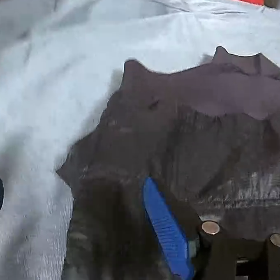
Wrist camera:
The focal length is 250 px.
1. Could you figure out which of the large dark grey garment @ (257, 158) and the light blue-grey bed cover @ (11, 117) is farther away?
The light blue-grey bed cover
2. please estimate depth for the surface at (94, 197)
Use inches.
6.9 in
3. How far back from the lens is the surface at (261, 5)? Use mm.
660 mm
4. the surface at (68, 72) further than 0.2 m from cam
Yep
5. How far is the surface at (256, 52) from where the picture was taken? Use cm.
43.5 cm
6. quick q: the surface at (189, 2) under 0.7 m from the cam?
Yep
